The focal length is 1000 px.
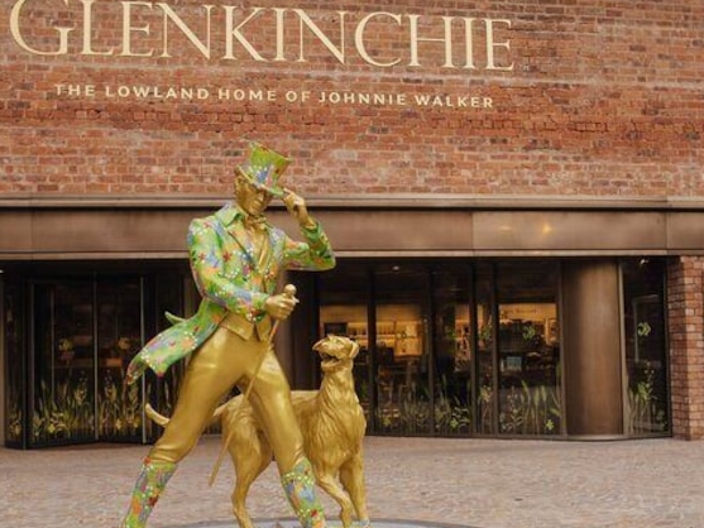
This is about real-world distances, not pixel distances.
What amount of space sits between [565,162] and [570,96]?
31.6 inches

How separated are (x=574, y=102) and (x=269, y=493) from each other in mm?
6122

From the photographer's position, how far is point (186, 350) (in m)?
5.26

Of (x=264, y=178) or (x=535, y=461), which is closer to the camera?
(x=264, y=178)

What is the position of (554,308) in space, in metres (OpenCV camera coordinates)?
(2.52, 0.56, 12.38)

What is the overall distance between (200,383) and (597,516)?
314 cm

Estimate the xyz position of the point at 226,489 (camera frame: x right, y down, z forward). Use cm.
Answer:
(-110, 199, 886)

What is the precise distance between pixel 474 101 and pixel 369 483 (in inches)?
192

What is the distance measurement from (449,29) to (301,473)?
7.68m

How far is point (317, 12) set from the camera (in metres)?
11.6

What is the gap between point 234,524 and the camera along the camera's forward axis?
658cm

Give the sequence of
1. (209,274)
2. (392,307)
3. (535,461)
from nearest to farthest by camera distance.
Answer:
1. (209,274)
2. (535,461)
3. (392,307)

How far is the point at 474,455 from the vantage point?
1093 cm

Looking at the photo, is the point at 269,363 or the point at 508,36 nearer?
the point at 269,363

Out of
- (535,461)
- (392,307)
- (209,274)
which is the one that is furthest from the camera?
(392,307)

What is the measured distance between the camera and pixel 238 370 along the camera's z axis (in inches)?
209

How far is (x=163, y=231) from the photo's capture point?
10985 millimetres

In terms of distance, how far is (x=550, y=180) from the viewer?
11629 mm

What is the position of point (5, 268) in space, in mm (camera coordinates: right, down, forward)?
(-4320, 59, 12809)

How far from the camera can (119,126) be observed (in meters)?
11.1

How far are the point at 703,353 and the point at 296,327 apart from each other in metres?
5.24

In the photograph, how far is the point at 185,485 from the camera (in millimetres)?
9051

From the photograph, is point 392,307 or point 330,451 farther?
point 392,307
